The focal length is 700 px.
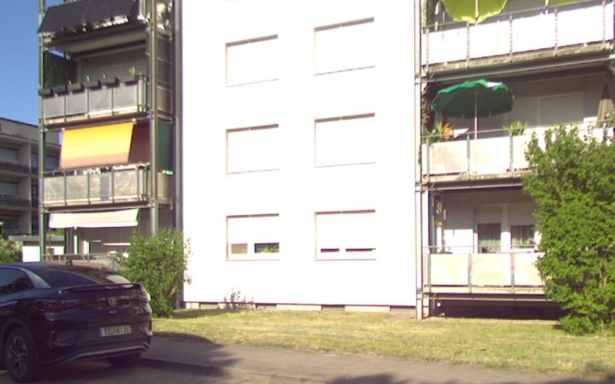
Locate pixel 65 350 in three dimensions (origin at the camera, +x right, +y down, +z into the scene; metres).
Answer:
(-3.11, 1.99, 8.82)

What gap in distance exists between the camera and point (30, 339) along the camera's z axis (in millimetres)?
9050

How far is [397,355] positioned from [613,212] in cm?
524

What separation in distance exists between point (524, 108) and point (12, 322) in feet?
47.8

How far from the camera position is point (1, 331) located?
30.9 feet

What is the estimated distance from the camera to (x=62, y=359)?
8.85 m

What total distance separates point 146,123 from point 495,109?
36.9ft

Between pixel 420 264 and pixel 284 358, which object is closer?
pixel 284 358

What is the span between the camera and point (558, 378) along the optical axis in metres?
7.84

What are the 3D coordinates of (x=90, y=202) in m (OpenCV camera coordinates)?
(-7.09, 0.35, 22.84)

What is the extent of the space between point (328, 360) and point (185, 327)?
18.8 ft

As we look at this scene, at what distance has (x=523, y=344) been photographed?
10693mm

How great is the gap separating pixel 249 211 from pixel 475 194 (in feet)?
23.4

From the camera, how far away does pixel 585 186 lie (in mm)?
12996

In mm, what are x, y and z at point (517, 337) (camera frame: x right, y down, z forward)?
(3708, 2511, 12112)

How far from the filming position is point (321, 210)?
21011 mm

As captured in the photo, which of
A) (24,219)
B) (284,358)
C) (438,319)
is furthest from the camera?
(24,219)

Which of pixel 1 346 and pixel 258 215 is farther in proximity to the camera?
pixel 258 215

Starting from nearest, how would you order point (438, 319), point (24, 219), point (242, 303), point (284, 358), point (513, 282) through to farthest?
point (284, 358) < point (513, 282) < point (438, 319) < point (242, 303) < point (24, 219)

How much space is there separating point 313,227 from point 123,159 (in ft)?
21.4

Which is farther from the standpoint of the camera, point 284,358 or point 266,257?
point 266,257

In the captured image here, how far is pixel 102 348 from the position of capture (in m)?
9.20

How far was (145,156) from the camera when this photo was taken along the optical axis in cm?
2496
